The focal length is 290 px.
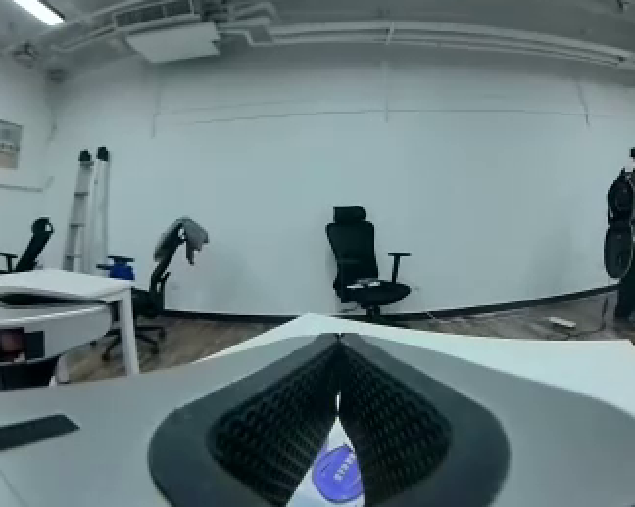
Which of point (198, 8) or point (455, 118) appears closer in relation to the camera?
point (198, 8)

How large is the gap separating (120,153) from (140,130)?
1.137 ft

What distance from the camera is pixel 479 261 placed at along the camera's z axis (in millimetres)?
2711

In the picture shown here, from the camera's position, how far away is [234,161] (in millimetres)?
2751

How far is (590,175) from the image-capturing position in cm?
244.2

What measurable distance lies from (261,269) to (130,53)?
2.941m

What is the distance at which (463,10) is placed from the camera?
2117 millimetres

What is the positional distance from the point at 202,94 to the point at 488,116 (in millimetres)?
3005

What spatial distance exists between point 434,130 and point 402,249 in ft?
3.995

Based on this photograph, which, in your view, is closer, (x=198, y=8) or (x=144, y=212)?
(x=198, y=8)

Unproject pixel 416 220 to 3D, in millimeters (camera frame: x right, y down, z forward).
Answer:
(938, -296, 2703)

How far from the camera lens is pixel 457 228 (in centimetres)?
268.1

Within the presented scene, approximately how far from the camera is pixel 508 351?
2.102 feet

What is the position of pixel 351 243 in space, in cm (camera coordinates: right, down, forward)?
(30.2, -8.1, 261.8)

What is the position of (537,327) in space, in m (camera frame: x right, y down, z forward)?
(1.931, 0.753, 2.281)

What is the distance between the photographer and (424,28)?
6.378 ft

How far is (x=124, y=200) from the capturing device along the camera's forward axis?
288.5 cm

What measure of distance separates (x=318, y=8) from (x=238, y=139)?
152.3 centimetres

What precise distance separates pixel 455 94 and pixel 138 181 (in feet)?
11.327

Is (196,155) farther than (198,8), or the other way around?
(196,155)

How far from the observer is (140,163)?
2826 mm
